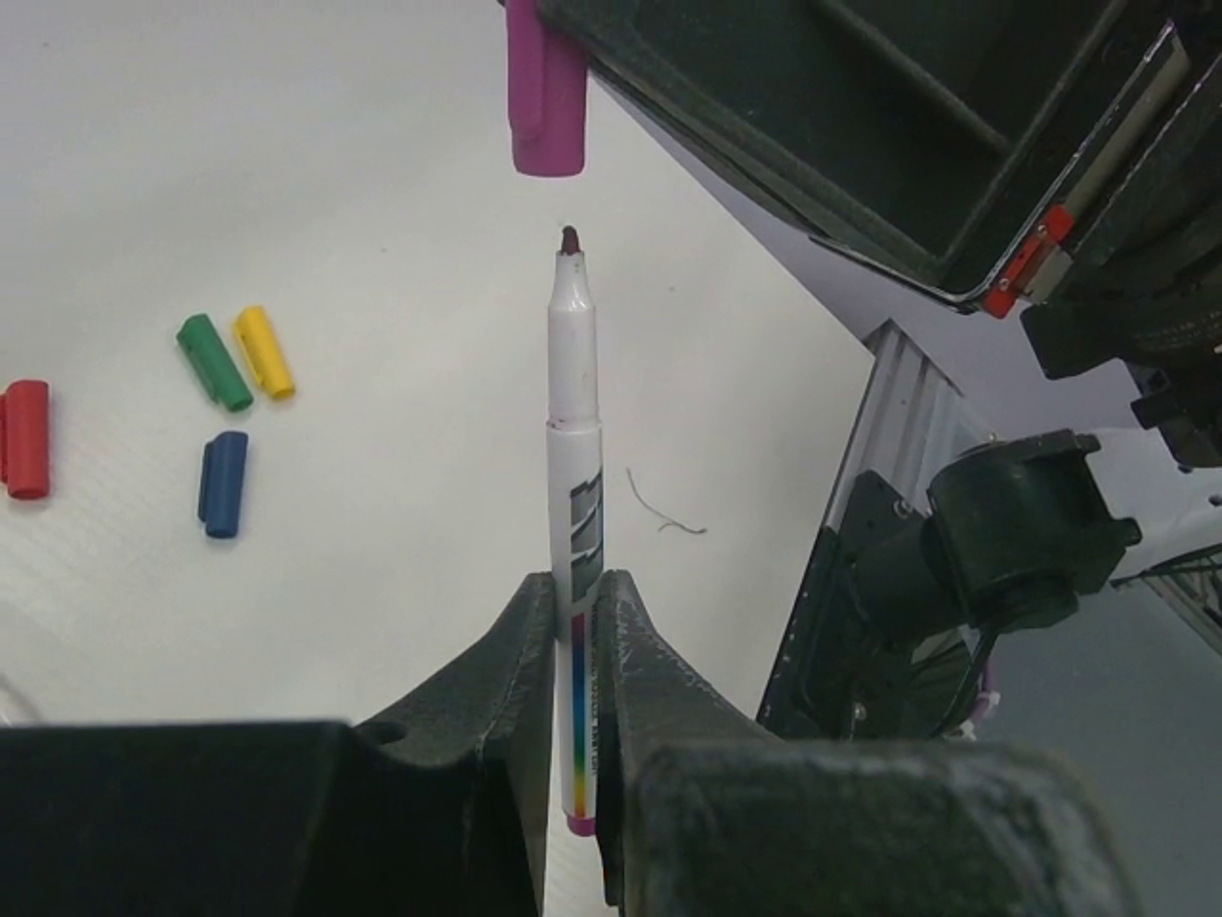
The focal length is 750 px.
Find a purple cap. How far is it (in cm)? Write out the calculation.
Pixel: (547, 92)
Endpoints: (509, 89), (586, 87)
Size in pixels = √((586 − 509)² + (89 − 87)²) = 77 px
Physical size ≈ 1.1 cm
Distance from the camera = focal length × physical size ÷ size in pixels = 750 × 1.1 ÷ 77 = 10.7 cm
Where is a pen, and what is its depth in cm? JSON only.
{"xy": [571, 411], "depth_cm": 12.7}
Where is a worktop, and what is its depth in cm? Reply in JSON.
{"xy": [382, 230], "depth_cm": 38.7}
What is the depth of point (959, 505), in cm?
37.3
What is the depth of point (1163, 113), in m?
0.122
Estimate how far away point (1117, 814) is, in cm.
52.1
